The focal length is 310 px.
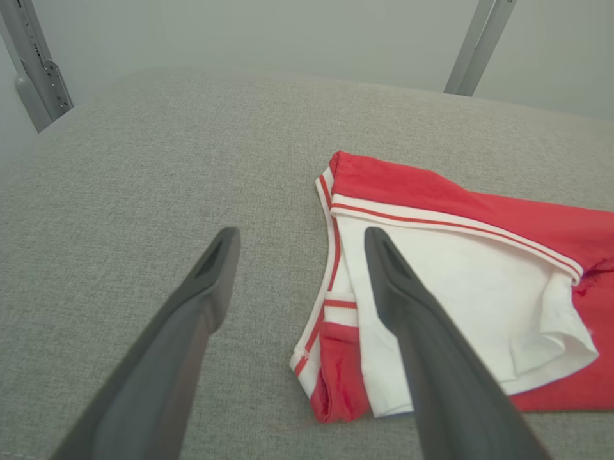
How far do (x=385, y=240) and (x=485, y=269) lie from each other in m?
0.13

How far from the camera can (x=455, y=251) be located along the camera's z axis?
7.87 inches

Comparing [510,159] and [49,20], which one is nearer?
[510,159]

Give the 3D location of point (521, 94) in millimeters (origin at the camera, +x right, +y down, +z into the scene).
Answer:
(513, -325, 741)

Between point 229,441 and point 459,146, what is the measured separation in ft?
1.04

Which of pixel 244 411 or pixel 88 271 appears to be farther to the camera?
pixel 88 271

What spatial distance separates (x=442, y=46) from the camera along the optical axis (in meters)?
0.67

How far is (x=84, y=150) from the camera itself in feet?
0.87

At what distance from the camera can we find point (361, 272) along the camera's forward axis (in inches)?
7.44

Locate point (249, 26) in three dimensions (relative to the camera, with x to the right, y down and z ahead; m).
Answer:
(-0.125, -0.444, 0.650)

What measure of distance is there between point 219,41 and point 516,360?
2.529 ft

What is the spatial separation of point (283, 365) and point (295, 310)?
3.1 cm

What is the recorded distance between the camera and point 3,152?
0.58 metres

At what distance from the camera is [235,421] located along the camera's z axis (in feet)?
0.50

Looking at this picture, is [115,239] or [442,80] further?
[442,80]

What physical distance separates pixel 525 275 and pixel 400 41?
652 mm

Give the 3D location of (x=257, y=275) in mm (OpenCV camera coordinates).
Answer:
(-31, 28, 196)

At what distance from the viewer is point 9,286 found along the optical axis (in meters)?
0.17

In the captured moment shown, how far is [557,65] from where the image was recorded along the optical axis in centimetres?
69.0

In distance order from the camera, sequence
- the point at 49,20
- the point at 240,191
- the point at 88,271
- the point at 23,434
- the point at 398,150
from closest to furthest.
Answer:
the point at 23,434
the point at 88,271
the point at 240,191
the point at 398,150
the point at 49,20

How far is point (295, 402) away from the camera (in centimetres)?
16.0

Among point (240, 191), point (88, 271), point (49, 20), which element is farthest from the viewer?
point (49, 20)

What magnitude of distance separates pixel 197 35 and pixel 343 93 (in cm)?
47.7
